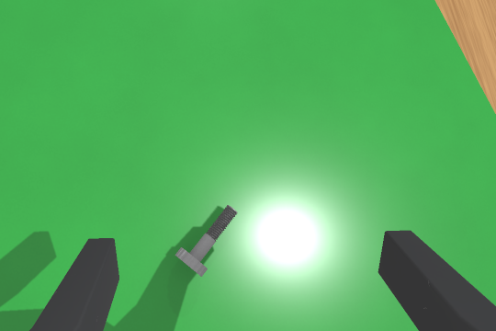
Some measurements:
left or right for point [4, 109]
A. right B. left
B. left
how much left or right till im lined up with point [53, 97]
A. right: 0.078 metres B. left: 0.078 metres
B. left: 0.078 metres
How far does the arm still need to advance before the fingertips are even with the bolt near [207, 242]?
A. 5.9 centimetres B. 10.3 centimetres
A. 5.9 centimetres
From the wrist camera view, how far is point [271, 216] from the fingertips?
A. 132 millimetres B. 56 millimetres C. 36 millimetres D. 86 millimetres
D. 86 millimetres
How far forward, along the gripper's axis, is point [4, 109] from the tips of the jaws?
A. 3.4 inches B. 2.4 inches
A. 3.4 inches
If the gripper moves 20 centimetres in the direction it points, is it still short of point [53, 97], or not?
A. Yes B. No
B. No
